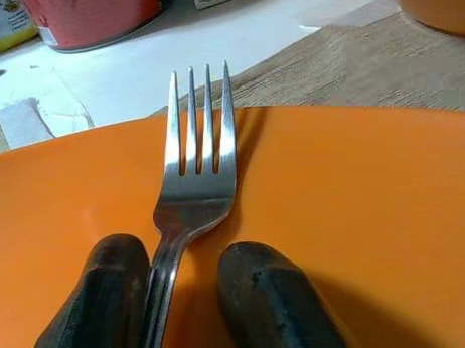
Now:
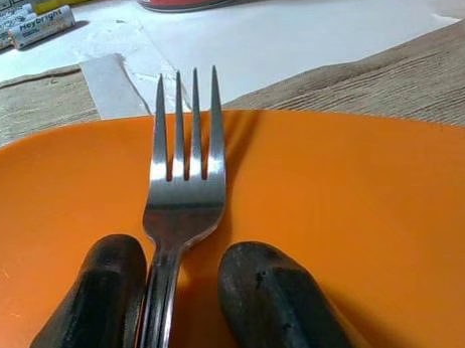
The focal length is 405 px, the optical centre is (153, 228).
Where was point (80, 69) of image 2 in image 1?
out of view
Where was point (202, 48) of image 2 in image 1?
[107, 82]
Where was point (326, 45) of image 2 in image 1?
[213, 64]
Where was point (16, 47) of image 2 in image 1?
out of view
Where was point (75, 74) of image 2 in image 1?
out of view
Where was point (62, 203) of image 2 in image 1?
out of view
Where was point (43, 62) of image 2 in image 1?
out of view
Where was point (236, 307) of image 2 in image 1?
on the gripper
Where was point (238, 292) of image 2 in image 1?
on the gripper
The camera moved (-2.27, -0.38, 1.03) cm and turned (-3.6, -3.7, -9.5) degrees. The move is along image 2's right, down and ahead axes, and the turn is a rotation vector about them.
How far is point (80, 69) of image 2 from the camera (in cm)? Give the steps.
In image 1: out of view, so can't triangulate
Depth by eye ≈ 22.9 cm
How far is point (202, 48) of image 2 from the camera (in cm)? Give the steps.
In image 1: (107, 82)
Lens distortion: small
With the camera's turn undone = (107, 82) rotated by (3.6, 3.7, 9.5) degrees = (160, 50)
Parallax in x = 160 - 202 = -42 px
Pixels from centre = 160 - 153 = 7 px
Depth = (focal length × move right - pixels from centre × move ahead) / parallax = (405 × (-2.27) - 7 × 1.03) / (-42) = (-919.35 - 7.21) / (-42) = -926.56 / (-42) = 22.1 cm
